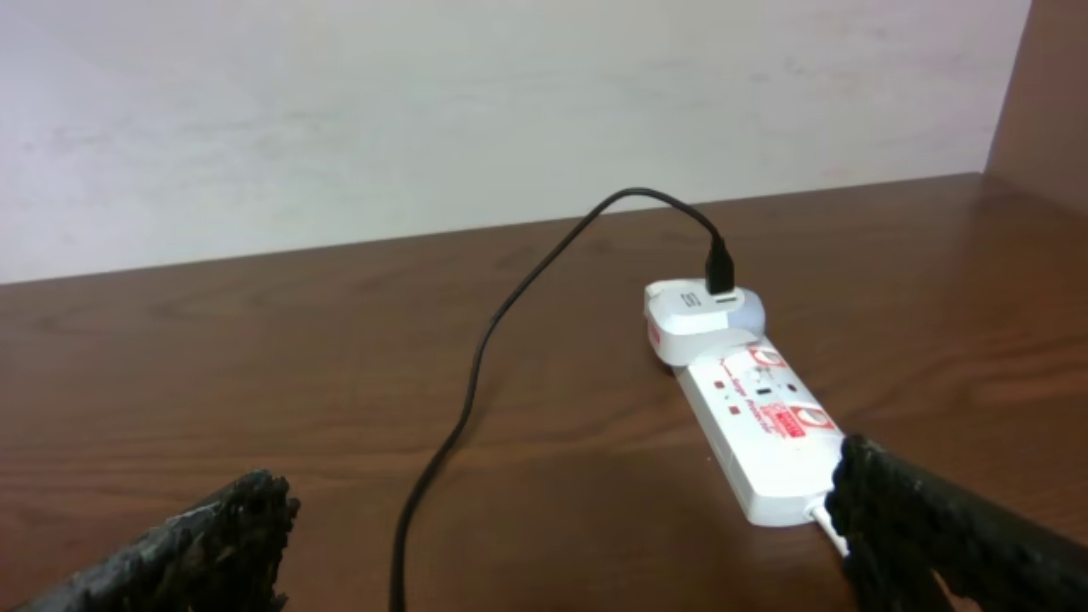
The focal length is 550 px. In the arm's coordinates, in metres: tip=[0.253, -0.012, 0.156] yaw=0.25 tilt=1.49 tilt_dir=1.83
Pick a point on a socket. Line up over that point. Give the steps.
Socket: at (759, 417)
Spot straight below the gripper: below the picture
Error right in the picture: about 0.107 m
Error up in the picture: about 0.164 m
Picture right, in the arm's axes = (cos(yaw), sin(yaw)) = (cos(0.25), sin(0.25)) = (0.969, 0.247)
Picture up, in the arm's axes = (-sin(yaw), cos(yaw)) = (-0.247, 0.969)
Move = error right * picture right + error up * picture up = 0.107 * (0.969, 0.247) + 0.164 * (-0.247, 0.969) = (0.063, 0.185) m
Target = tip + move = (0.253, -0.012) + (0.063, 0.185) = (0.316, 0.173) m
Length of the move = sqrt(0.063^2 + 0.185^2) = 0.195 m
Already lined up (within 0.02 m)? 0.195 >= 0.02, so no
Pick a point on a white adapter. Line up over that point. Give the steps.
White adapter: at (701, 320)
Spot straight below the gripper: below the picture
Error right in the picture: about 0.088 m
Error up in the picture: about 0.221 m
Picture right, in the arm's axes = (cos(yaw), sin(yaw)) = (cos(0.25), sin(0.25)) = (0.969, 0.247)
Picture up, in the arm's axes = (-sin(yaw), cos(yaw)) = (-0.247, 0.969)
Move = error right * picture right + error up * picture up = 0.088 * (0.969, 0.247) + 0.221 * (-0.247, 0.969) = (0.031, 0.236) m
Target = tip + move = (0.253, -0.012) + (0.031, 0.236) = (0.284, 0.224) m
Length of the move = sqrt(0.031^2 + 0.236^2) = 0.238 m
Already lined up (within 0.02 m)? 0.238 >= 0.02, so no
